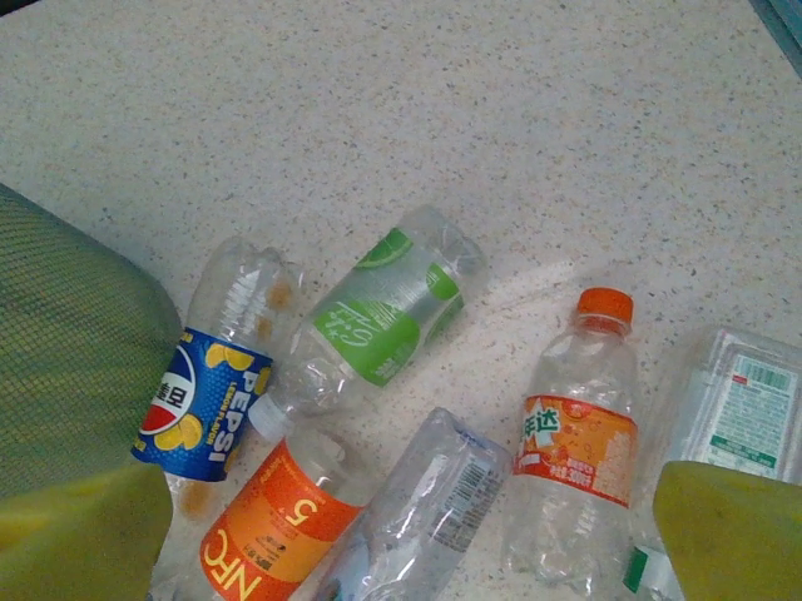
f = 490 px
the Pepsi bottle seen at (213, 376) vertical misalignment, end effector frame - Down by 8.5 cm.
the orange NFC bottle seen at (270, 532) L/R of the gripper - Left.
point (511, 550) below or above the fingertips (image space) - Below.
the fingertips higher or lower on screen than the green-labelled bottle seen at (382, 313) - Lower.
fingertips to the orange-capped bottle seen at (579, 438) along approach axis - 11.4 cm.
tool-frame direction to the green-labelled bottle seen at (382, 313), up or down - Down.
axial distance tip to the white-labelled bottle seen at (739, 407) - 11.0 cm.
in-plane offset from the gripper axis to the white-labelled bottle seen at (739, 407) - Right by 15.1 cm; down by 6.7 cm.
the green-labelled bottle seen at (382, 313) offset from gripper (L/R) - Left by 1.3 cm.
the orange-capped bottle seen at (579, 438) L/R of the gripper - Right.
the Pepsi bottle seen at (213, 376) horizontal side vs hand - Left.
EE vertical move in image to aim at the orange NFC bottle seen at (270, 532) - Down.
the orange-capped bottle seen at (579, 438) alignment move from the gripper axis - Right by 8.3 cm; down by 8.9 cm.
